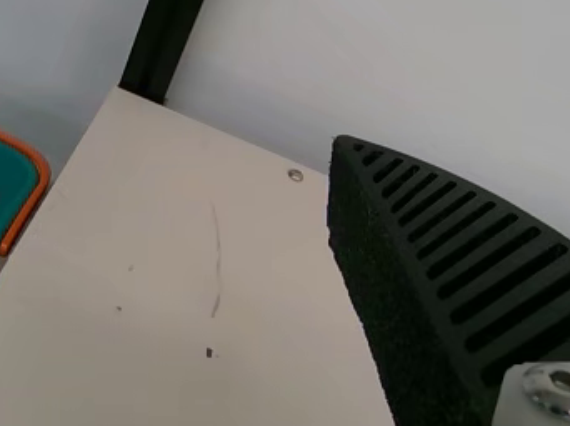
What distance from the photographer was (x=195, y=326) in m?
0.392

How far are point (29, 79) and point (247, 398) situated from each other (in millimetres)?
377

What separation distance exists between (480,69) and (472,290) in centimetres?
49.7

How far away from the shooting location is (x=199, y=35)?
541 millimetres

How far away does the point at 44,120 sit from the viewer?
61.2 cm

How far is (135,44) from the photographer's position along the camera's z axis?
50.4cm

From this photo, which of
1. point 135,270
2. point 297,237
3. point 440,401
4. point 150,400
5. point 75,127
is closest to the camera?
point 440,401

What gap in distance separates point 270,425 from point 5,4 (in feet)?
1.357

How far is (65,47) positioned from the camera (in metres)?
0.556

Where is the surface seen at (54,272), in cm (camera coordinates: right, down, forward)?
(-13.5, 3.5, 37.1)

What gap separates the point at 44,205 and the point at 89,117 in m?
0.226

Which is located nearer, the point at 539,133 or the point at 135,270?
the point at 135,270

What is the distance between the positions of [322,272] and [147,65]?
0.710 feet

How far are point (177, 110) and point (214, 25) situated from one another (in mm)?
91

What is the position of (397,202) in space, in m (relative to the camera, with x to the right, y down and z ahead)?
(0.018, -0.002, 0.112)

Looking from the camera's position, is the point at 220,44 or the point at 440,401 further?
the point at 220,44

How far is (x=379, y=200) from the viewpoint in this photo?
112mm

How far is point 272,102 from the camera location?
22.89 inches

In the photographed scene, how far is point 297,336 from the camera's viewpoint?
42.5 cm

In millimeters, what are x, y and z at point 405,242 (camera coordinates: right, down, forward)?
(18, 4, 103)

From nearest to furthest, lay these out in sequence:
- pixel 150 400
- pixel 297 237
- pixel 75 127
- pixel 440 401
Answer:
1. pixel 440 401
2. pixel 150 400
3. pixel 297 237
4. pixel 75 127

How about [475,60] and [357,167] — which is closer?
[357,167]

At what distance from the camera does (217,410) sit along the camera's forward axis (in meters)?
0.363
